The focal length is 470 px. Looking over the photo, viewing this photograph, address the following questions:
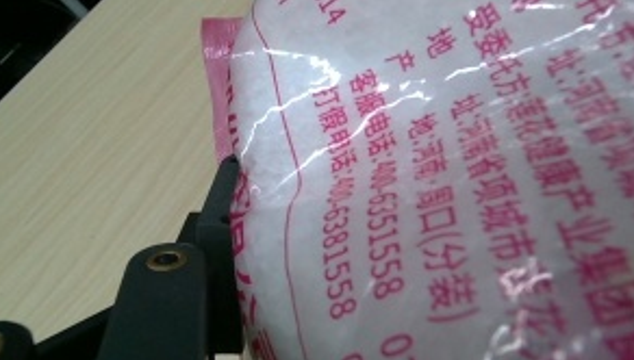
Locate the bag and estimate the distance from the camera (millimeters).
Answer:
(520, 176), 69 millimeters

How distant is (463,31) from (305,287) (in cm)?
5.5

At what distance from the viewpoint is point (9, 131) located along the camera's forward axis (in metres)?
0.383

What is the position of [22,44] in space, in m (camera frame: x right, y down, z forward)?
(-1.116, -0.514, 1.754)

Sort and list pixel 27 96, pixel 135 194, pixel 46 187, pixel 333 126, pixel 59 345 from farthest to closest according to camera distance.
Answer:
1. pixel 27 96
2. pixel 46 187
3. pixel 135 194
4. pixel 333 126
5. pixel 59 345

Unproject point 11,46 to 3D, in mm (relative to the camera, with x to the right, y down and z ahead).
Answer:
(-1156, -506, 1751)

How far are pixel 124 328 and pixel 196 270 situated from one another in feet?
0.054

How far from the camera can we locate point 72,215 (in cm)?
29.0

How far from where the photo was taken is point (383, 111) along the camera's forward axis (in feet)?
0.300

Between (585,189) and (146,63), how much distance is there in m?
0.335

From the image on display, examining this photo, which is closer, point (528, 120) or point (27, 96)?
point (528, 120)

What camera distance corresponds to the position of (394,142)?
0.286ft

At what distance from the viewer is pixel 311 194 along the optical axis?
3.43 inches

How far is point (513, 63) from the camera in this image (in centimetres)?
8.3

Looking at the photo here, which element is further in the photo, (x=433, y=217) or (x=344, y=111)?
(x=344, y=111)

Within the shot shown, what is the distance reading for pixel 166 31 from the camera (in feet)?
1.166

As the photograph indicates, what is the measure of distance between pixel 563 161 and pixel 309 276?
0.041 m

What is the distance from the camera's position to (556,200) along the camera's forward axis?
64mm
